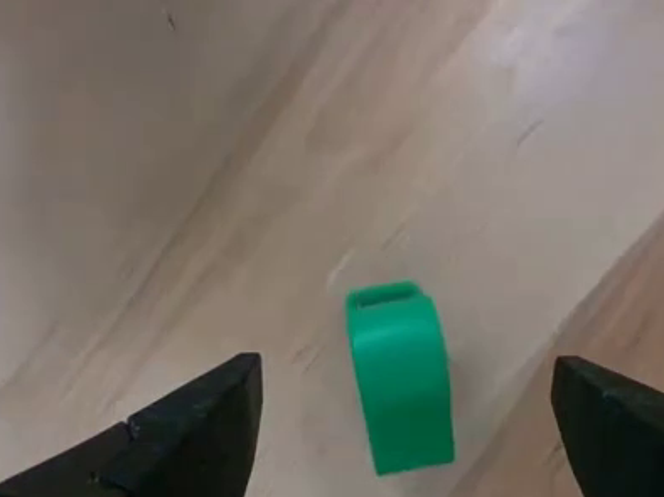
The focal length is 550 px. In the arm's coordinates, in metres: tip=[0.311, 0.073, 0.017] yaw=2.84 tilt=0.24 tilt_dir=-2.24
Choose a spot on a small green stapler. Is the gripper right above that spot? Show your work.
Small green stapler: pixel (401, 378)
Going straight down, the gripper lands at: (409, 389)
Error right in the image ~ -0.002 m
Error up in the image ~ 0.004 m
Image right, in the arm's axes = (cos(yaw), sin(yaw)) = (cos(2.84), sin(2.84)) = (-0.955, 0.297)
Image up, in the arm's axes = (-sin(yaw), cos(yaw)) = (-0.297, -0.955)
Move = error right * image right + error up * image up = -0.002 * (-0.955, 0.297) + 0.004 * (-0.297, -0.955) = (0.001, -0.004) m
Target = tip + move = (0.311, 0.073) + (0.001, -0.004) = (0.312, 0.069) m
Distance to move = sqrt(0.001**2 + (-0.004)**2) = 0.004 m
Lined up (within 0.02 m)? 0.004 < 0.02, so yes
